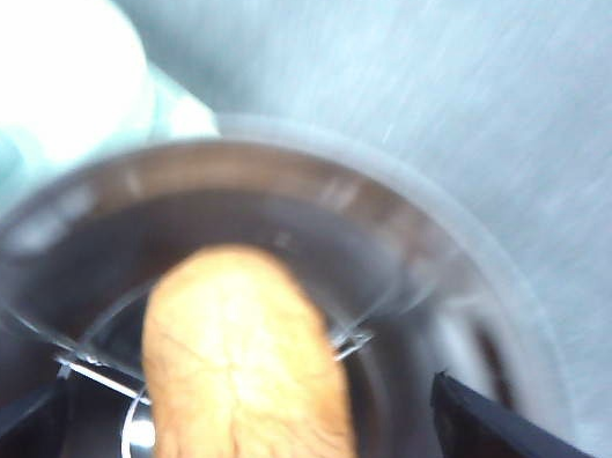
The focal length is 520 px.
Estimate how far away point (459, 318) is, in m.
0.125
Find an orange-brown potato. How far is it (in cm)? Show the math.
Location: (249, 397)
Opposite edges: (151, 412), (348, 389)
Size in pixels = sqrt((348 - 151)**2 + (412 - 389)**2) = 198 px
True size ~ 5.0 cm
Distance = focal length * true size / size in pixels = 520 * 5.0 / 198 = 13.1 cm
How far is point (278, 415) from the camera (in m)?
0.122
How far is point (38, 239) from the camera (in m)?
0.124
